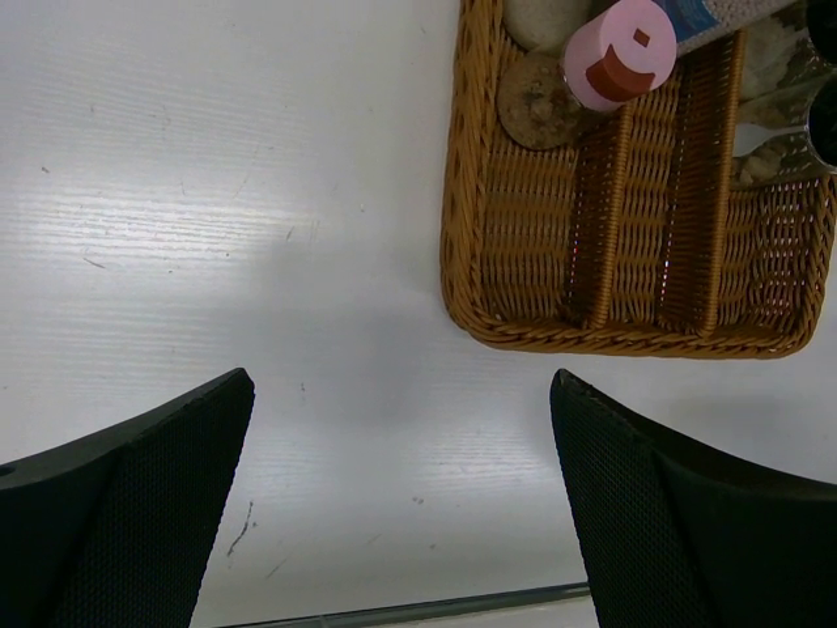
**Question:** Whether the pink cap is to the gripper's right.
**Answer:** yes

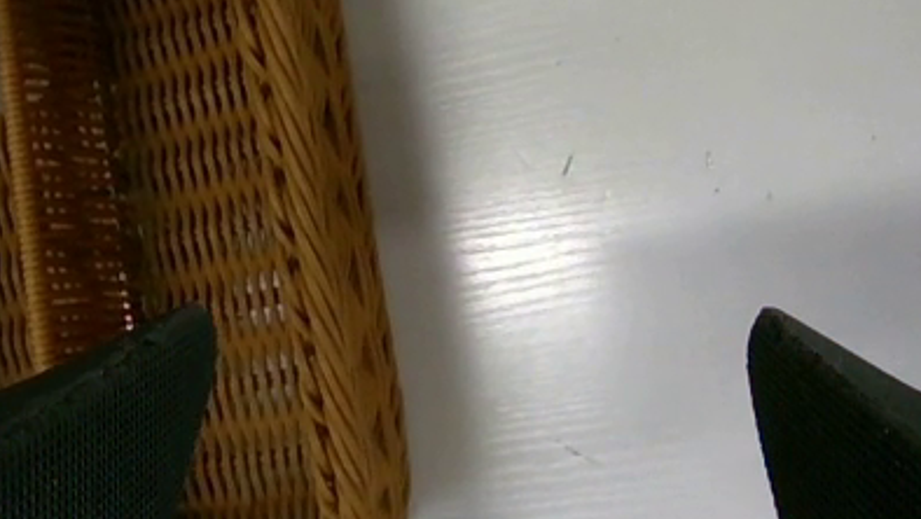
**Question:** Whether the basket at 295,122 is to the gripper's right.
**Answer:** no

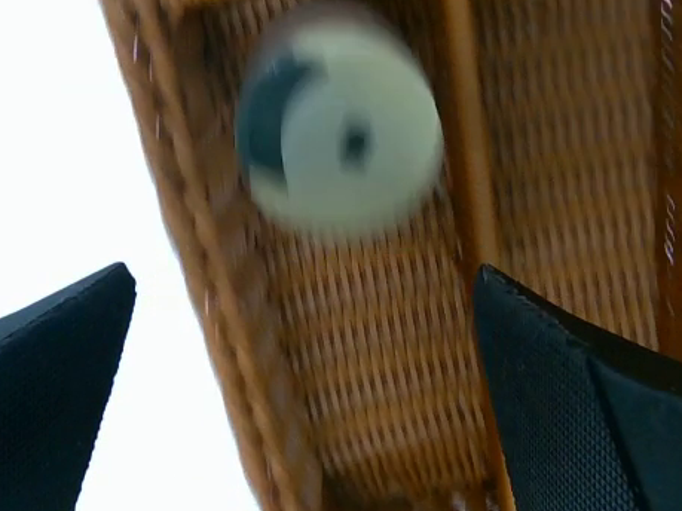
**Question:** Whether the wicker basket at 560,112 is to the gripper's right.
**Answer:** yes

